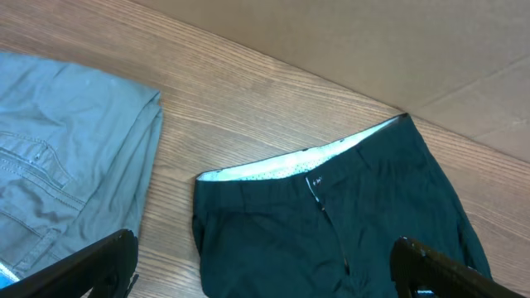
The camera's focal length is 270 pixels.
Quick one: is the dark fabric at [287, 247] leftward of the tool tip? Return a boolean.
False
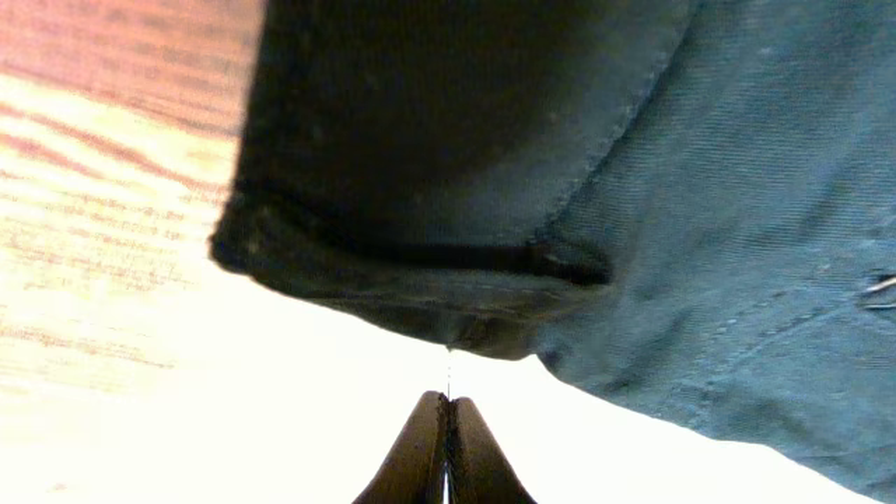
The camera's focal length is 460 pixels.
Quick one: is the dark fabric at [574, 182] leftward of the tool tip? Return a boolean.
False
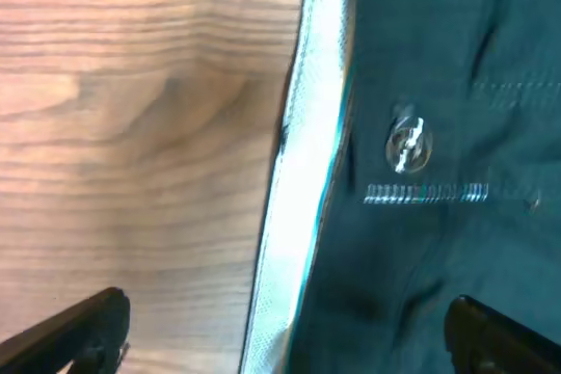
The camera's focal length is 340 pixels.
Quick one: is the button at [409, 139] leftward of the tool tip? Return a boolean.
False
